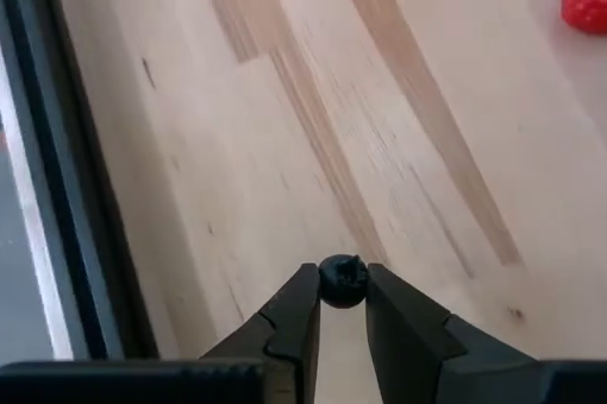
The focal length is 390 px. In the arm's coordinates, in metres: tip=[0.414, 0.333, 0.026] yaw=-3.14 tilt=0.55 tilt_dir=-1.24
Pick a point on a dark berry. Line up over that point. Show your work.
Dark berry: pixel (343, 279)
Where the gripper would land: (348, 284)
Offset right in the image ≈ -0.001 m
Offset up in the image ≈ 0.002 m
Image right, in the arm's axes = (cos(yaw), sin(yaw)) = (cos(-3.14), sin(-3.14)) = (-1.000, -0.002)
Image up, in the arm's axes = (-sin(yaw), cos(yaw)) = (0.002, -1.000)
Move = offset right × image right + offset up × image up = -0.001 × (-1.000, -0.002) + 0.002 × (0.002, -1.000) = (0.001, -0.002) m
Goal = tip + move = (0.414, 0.333) + (0.001, -0.002) = (0.415, 0.331) m
Length of the move = √(0.001² + (-0.002)²) = 0.002 m
Lined up before the move (within 0.02 m)? 0.002 < 0.02, so yes
